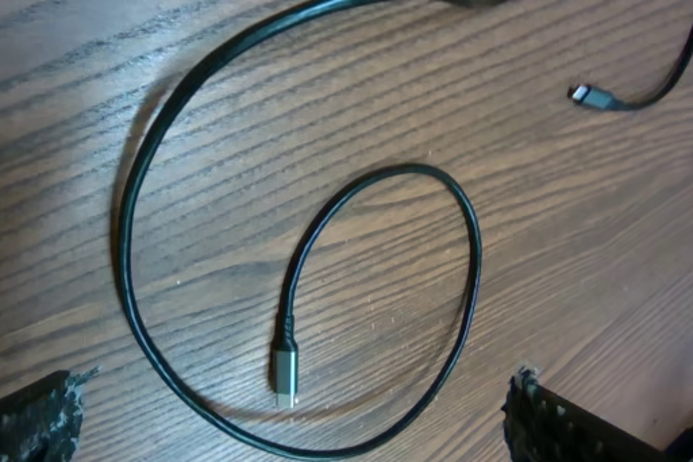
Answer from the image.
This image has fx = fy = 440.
[request] How far laterally do the gripper fingers have to travel to be aligned with the small connector at pixel column 284, row 355?
[reply] Left: 6 millimetres.
[request] With 200 millimetres more along my pointing direction, would I still be short of the small connector at pixel column 284, row 355? Write 1 for yes and 0 for no.
[reply] 0
